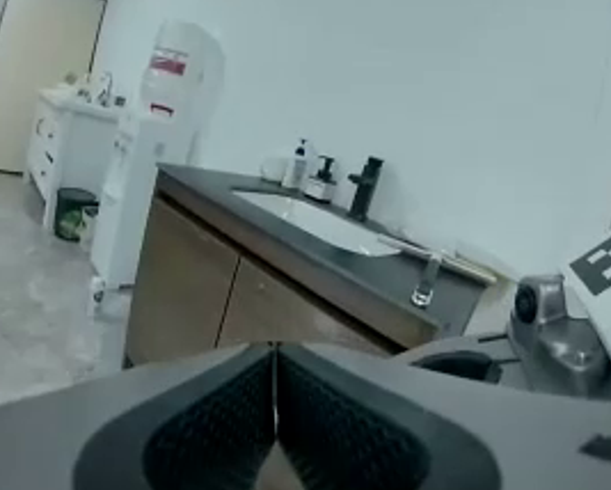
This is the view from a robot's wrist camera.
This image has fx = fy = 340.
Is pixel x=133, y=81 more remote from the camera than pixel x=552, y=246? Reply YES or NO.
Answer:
YES
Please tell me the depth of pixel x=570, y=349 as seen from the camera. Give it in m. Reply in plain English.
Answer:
The z-distance from the camera to pixel x=570, y=349 is 0.125 meters.
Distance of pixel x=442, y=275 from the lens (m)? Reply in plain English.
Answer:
The scene depth at pixel x=442, y=275 is 0.655 meters.
